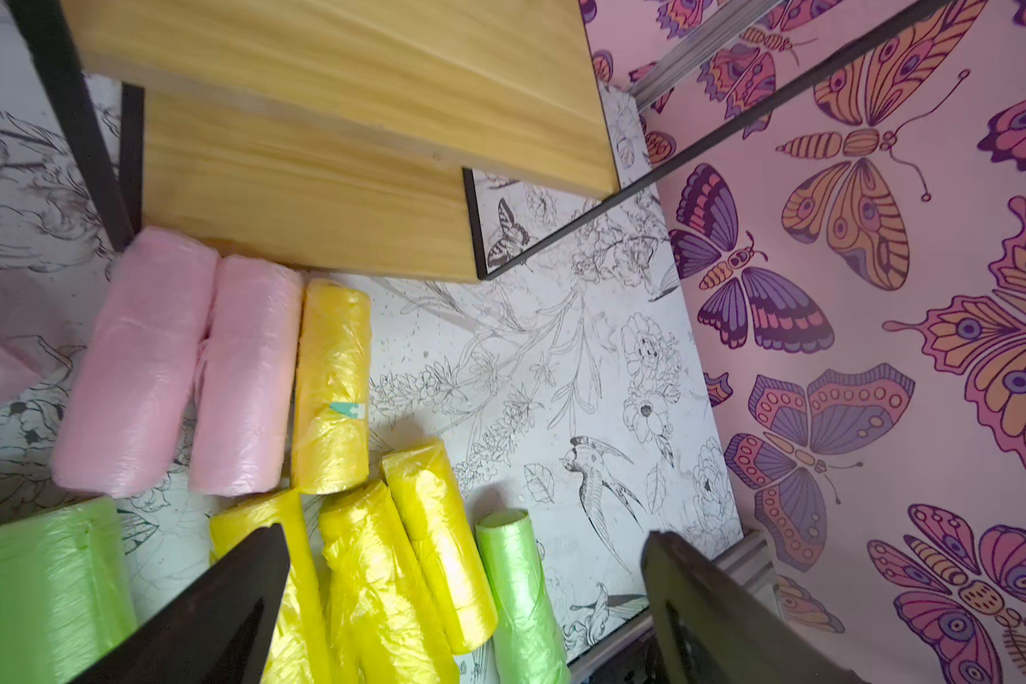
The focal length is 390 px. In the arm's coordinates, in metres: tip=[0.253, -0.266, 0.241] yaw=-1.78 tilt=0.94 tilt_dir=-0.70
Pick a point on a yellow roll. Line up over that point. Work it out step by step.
Yellow roll: at (419, 474)
Spot straight below the gripper: (302, 501)
Error right in the picture ≈ 0.077 m
Error up in the picture ≈ 0.014 m
Picture right, in the arm's axes = (cos(yaw), sin(yaw)) = (cos(-1.78), sin(-1.78)) = (-0.208, -0.978)
Picture up, in the arm's axes = (-sin(yaw), cos(yaw)) = (0.978, -0.208)
Move = error right * picture right + error up * picture up = 0.077 * (-0.208, -0.978) + 0.014 * (0.978, -0.208) = (-0.002, -0.078) m
Goal = tip + move = (0.253, -0.266) + (-0.002, -0.078) = (0.251, -0.344) m
Length of the move = sqrt((-0.002)^2 + (-0.078)^2) = 0.078 m
Lined up already (within 0.02 m)? 0.078 >= 0.02, so no
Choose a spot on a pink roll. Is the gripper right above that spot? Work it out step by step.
Pink roll: at (132, 388)
Spot straight below the gripper: (302, 501)
Error right in the picture ≈ -0.098 m
Error up in the picture ≈ 0.058 m
Picture right, in the arm's axes = (cos(yaw), sin(yaw)) = (cos(-1.78), sin(-1.78)) = (-0.208, -0.978)
Picture up, in the arm's axes = (-sin(yaw), cos(yaw)) = (0.978, -0.208)
Move = error right * picture right + error up * picture up = -0.098 * (-0.208, -0.978) + 0.058 * (0.978, -0.208) = (0.077, 0.084) m
Goal = tip + move = (0.253, -0.266) + (0.077, 0.084) = (0.330, -0.182) m
Length of the move = sqrt(0.077^2 + 0.084^2) = 0.114 m
Lined up (within 0.02 m)? 0.114 >= 0.02, so no
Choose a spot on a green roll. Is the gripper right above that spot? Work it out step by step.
Green roll: at (530, 651)
Spot straight below the gripper: (302, 501)
Error right in the picture ≈ 0.181 m
Error up in the picture ≈ -0.110 m
Picture right, in the arm's axes = (cos(yaw), sin(yaw)) = (cos(-1.78), sin(-1.78)) = (-0.208, -0.978)
Picture up, in the arm's axes = (-sin(yaw), cos(yaw)) = (0.978, -0.208)
Move = error right * picture right + error up * picture up = 0.181 * (-0.208, -0.978) + (-0.110) * (0.978, -0.208) = (-0.145, -0.154) m
Goal = tip + move = (0.253, -0.266) + (-0.145, -0.154) = (0.108, -0.420) m
Length of the move = sqrt((-0.145)^2 + (-0.154)^2) = 0.212 m
Lined up (within 0.02 m)? 0.212 >= 0.02, so no
